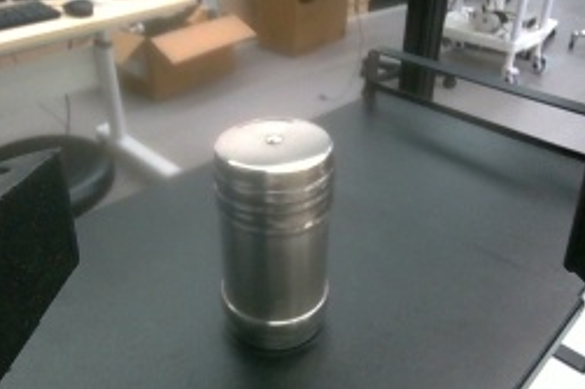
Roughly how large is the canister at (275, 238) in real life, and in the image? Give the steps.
Physical size ≈ 8.6 cm
Opposite edges: (275, 119), (275, 352)
Size in pixels = 352 - 119 = 233 px
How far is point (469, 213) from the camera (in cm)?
26.4
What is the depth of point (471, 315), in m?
0.204
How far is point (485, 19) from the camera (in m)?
2.574
